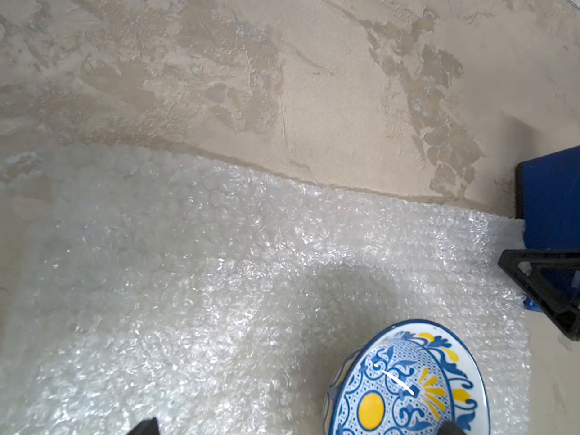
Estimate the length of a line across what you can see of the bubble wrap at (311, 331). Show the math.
True size ≈ 39.1 cm
Opposite edges: (5, 331), (525, 331)
Apparent size = 525 − 5 = 520 px
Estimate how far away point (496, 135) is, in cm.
30.7
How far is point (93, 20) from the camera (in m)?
0.161
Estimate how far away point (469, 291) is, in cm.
26.8
